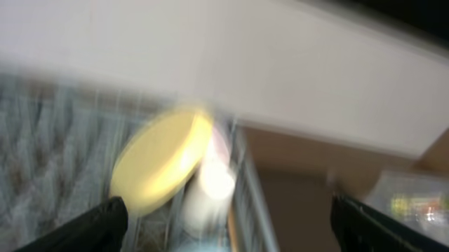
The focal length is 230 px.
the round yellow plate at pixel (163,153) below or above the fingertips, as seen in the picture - Above
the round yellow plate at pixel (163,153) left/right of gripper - Left
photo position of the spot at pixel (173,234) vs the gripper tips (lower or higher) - Lower
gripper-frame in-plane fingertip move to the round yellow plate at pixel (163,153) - Left: 8.1 cm, down: 8.9 cm
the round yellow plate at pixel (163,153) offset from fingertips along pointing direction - 17.8 cm
